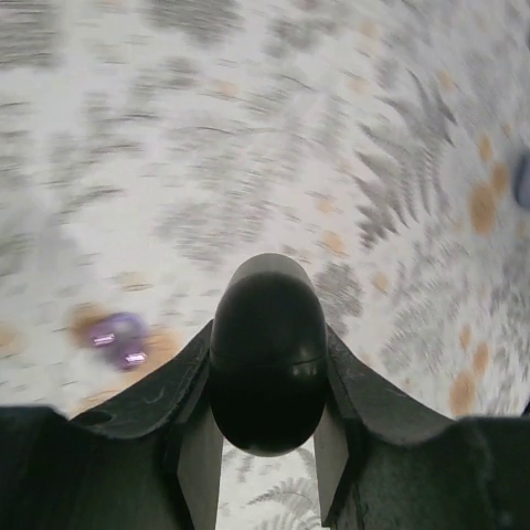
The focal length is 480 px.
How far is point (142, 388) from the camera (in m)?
0.090
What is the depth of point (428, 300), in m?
0.393
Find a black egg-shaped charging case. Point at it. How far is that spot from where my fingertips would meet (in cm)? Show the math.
Where the fingertips would meet: pixel (268, 330), depth ≈ 14.9 cm
Black egg-shaped charging case: pixel (268, 353), depth ≈ 9.0 cm
Forward = object depth - fingertip depth = 9.0 - 14.9 = -5.9 cm
Right of the fingertips ≈ 0.1 cm
Down from the fingertips ≈ -0.3 cm
Total distance = √(forward² + right² + down²) = √((-5.9)² + 0.1² + (-0.3)²) = 5.9 cm
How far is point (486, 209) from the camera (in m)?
0.441
